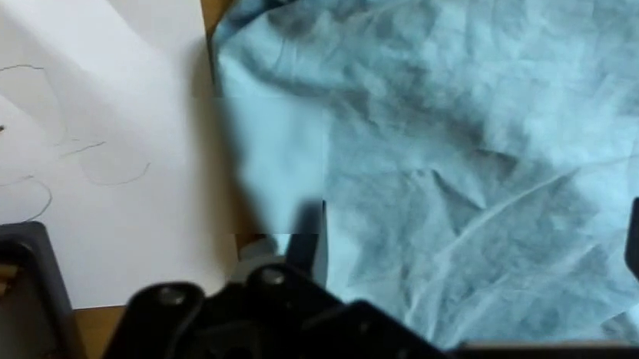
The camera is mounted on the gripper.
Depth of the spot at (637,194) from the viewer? 37.3 cm
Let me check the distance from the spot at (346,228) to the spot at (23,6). 22.1 cm
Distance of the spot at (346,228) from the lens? 37.4 cm
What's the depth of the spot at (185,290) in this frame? 11.4 cm
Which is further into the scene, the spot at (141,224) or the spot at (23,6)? the spot at (141,224)
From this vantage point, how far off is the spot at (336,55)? 31.2 cm
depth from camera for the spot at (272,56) 30.6 cm
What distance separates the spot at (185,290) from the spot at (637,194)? 35.8 cm
